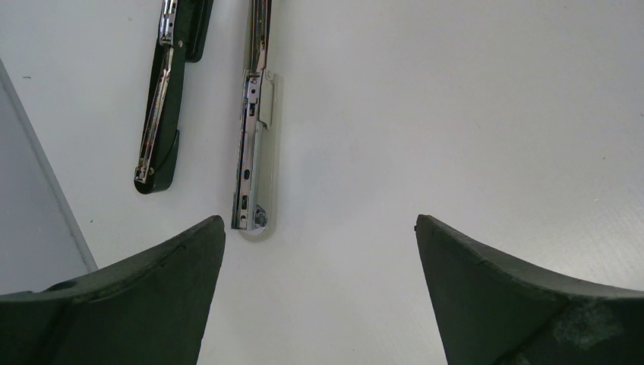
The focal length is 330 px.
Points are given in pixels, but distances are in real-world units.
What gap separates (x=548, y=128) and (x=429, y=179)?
3.73 inches

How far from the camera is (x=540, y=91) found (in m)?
0.247

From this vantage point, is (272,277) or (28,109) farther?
(28,109)

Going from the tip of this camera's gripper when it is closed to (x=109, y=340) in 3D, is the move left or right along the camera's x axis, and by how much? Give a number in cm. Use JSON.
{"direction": "left", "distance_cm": 4.3}

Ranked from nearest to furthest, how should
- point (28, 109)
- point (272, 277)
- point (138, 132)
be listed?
point (272, 277) < point (138, 132) < point (28, 109)

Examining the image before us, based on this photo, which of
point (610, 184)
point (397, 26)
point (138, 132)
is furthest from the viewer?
point (138, 132)

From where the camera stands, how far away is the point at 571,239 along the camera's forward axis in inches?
9.43

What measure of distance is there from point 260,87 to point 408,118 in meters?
0.127

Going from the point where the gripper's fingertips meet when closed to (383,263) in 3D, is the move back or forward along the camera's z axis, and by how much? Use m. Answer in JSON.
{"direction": "forward", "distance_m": 0.124}

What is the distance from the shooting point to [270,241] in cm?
30.0

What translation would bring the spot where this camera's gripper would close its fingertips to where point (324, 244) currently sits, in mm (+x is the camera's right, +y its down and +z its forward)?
(2, 34, 138)

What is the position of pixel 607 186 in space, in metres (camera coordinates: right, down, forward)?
(0.205, 0.001, 0.235)

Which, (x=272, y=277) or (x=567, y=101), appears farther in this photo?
(x=272, y=277)

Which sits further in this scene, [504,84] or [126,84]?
[126,84]

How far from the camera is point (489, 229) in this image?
0.254 metres

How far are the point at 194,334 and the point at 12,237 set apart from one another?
0.381m

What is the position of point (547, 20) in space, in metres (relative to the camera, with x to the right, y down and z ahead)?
(0.169, -0.126, 0.247)

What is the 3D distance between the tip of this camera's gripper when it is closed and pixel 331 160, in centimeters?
14.3

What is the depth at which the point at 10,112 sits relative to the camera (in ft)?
1.388

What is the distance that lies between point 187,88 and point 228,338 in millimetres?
247

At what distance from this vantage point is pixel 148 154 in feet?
0.996

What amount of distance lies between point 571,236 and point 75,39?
1.707 feet

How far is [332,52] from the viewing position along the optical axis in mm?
289

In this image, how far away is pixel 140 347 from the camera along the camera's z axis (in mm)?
80

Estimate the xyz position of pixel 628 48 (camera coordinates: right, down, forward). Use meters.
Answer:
(0.218, -0.098, 0.233)

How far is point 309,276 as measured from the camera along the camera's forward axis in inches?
11.41

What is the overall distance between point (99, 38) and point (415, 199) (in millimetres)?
377
